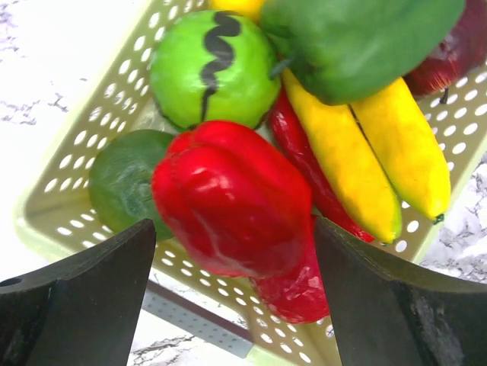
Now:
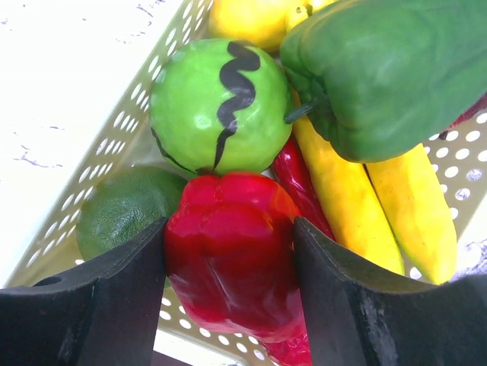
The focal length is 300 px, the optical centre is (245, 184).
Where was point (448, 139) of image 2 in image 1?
[448, 102]
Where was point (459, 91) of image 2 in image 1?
[426, 20]
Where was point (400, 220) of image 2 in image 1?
[392, 163]
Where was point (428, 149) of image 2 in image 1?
[429, 115]
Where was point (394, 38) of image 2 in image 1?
out of view
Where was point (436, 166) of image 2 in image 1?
[435, 129]
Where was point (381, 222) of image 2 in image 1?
[374, 167]
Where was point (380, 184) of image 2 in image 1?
[372, 135]
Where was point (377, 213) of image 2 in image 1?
[370, 160]
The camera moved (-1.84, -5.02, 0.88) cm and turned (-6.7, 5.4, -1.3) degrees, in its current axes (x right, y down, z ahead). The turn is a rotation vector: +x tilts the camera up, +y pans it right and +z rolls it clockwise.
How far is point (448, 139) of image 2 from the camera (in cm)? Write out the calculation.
Match in image 1: (448, 102)
Lens distortion: small
Without the rotation = (448, 102) rotated by (6.7, -5.4, 1.3) degrees = (418, 73)
Disparity in y = 73 - 139 = -66 px
Pixels from centre = 73 - 184 = -111 px
Depth = (focal length * move down - pixels from centre * move ahead) / disparity = (300 * (-5.02) - (-111) * 0.88) / (-66) = (-1506 - (-97.68)) / (-66) = -1408.32 / (-66) = 21.3 cm
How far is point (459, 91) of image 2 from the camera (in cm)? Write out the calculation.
Match in image 1: (426, 20)
Lens distortion: small
Without the rotation = (426, 20) rotated by (6.7, -5.4, 1.3) degrees = (405, -14)
Disparity in y = -14 - 91 = -105 px
Pixels from centre = -14 - 184 = -198 px
Depth = (focal length * move down - pixels from centre * move ahead) / disparity = (300 * (-5.02) - (-198) * 0.88) / (-105) = (-1506 - (-174.24)) / (-105) = -1331.76 / (-105) = 12.7 cm
